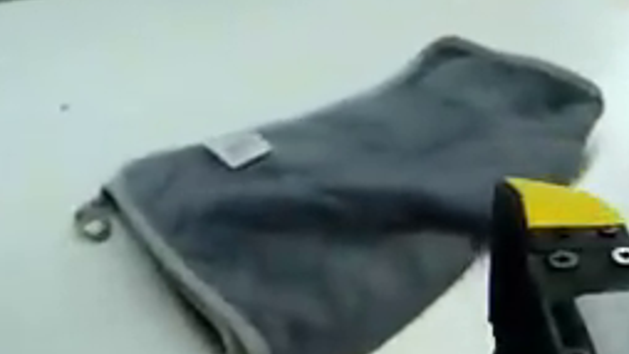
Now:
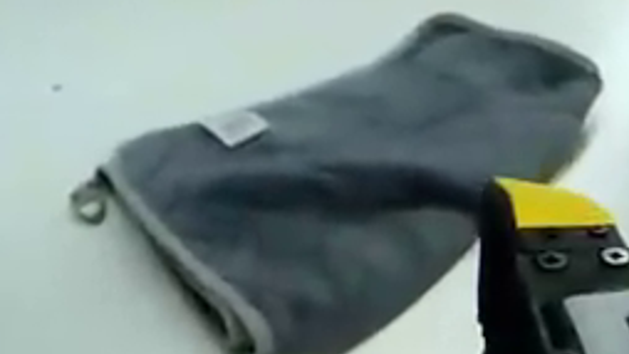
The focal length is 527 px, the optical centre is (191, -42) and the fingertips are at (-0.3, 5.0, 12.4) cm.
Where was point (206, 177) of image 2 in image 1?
[210, 198]
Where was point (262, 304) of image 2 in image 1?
[260, 323]
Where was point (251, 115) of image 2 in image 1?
[254, 137]
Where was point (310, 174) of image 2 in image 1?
[315, 197]
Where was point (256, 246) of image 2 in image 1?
[257, 267]
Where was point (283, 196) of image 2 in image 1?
[287, 219]
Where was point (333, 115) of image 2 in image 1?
[336, 138]
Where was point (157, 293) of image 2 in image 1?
[160, 312]
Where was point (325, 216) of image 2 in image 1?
[328, 239]
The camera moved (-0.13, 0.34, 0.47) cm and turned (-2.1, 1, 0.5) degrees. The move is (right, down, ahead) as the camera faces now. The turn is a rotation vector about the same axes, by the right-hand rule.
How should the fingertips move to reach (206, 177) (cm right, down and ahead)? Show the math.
Match in image 1: (210, 198)
Lens distortion: too large to triangulate
Depth ≈ 26.0 cm
Right of the camera ≈ 0.8 cm
Down from the camera ≈ 11.5 cm
From the fingertips = (right, down, depth) - fingertips = (0.8, 11.5, 26.0) - (-0.3, 5.0, 12.4) = (1.1, 6.5, 13.6) cm
Between the fingers? no
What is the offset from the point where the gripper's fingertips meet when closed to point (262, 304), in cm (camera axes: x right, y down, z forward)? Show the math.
Match in image 1: (260, 323)
Lens distortion: too large to triangulate
Depth ≈ 17.0 cm
Right of the camera ≈ 2.7 cm
Down from the camera ≈ 13.3 cm
From the fingertips = (right, down, depth) - fingertips = (2.7, 13.3, 17.0) - (-0.3, 5.0, 12.4) = (3.0, 8.3, 4.6) cm
Between the fingers? no
